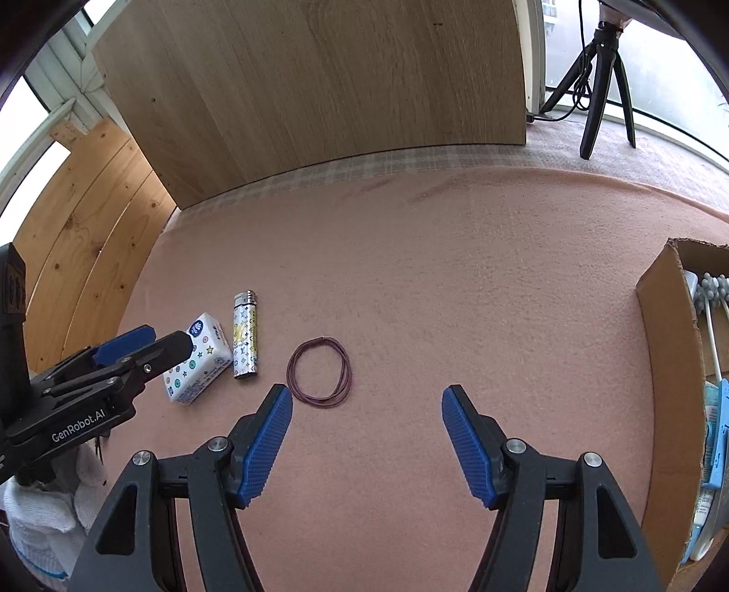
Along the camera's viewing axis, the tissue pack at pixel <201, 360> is 207 mm out.
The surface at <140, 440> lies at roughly 228 mm from the camera.
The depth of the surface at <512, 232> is 205 mm.
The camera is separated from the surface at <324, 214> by 275 mm.
